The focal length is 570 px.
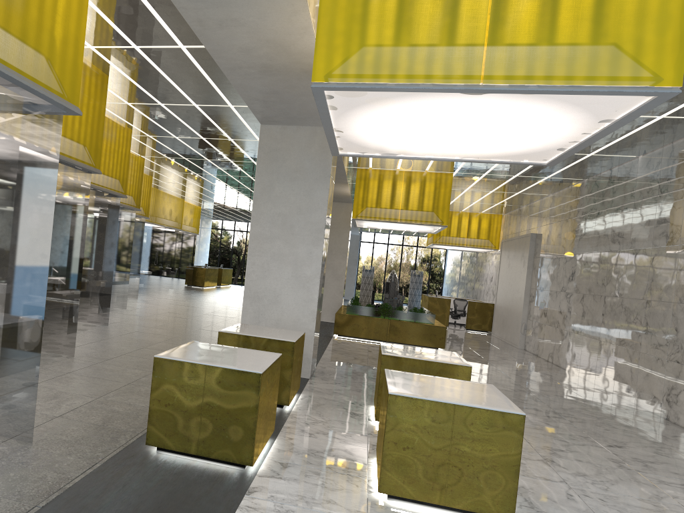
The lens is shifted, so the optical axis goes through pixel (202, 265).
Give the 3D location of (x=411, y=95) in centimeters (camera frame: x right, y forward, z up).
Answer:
(205, 562, 167)

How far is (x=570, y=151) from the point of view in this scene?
7087mm

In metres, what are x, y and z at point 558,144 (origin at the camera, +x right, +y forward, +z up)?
(4.31, 6.91, 1.46)

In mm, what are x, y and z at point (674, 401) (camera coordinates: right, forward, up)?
(9431, 11431, -2739)

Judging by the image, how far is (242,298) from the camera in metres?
34.9

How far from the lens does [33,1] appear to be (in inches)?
221

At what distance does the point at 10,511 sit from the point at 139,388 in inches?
192

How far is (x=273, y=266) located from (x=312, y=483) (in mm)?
6549

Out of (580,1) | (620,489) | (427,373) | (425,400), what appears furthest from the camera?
(427,373)

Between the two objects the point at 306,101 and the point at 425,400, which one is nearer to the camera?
the point at 425,400

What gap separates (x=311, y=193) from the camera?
479 inches

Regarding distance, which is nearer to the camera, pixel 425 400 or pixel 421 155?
pixel 425 400

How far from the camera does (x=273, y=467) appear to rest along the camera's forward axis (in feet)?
21.7

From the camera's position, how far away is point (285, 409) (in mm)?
9339

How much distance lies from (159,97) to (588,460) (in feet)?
34.7

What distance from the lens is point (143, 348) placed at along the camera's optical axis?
1376 centimetres

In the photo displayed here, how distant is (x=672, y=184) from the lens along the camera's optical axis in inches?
487

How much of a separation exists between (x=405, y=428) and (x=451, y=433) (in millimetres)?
446

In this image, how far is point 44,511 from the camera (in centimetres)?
500

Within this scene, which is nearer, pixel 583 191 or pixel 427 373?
pixel 427 373

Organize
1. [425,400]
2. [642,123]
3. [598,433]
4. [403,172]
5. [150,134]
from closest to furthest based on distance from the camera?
[425,400] < [598,433] < [642,123] < [150,134] < [403,172]

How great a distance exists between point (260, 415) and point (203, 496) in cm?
120

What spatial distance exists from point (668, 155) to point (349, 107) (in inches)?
428
